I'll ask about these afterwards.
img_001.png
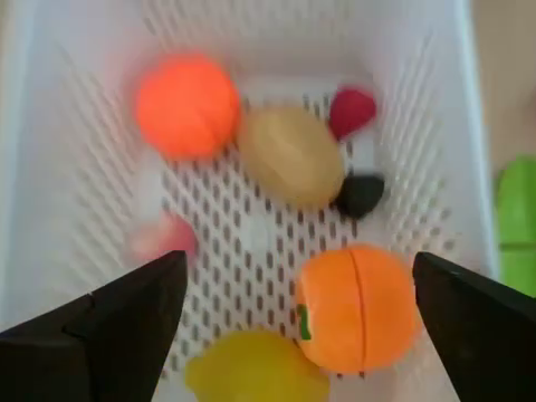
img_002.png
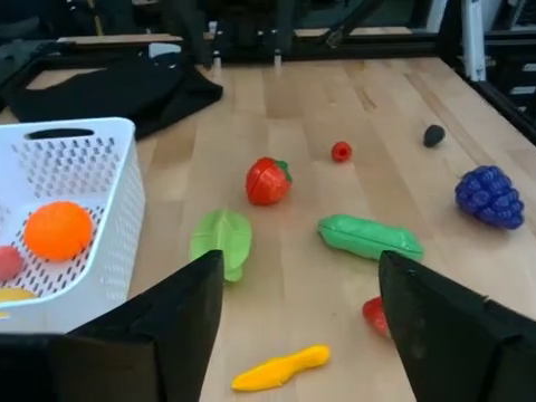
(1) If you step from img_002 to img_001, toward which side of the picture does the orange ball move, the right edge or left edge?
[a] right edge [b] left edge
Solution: a
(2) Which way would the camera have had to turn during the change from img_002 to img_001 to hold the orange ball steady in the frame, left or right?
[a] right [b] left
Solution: a
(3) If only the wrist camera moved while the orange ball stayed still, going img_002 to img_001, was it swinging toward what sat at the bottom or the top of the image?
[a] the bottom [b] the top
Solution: a
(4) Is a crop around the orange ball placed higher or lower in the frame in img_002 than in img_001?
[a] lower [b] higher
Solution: a
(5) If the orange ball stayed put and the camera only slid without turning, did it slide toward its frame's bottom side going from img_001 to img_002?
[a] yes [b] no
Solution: b
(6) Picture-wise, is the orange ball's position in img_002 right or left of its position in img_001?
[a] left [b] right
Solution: a
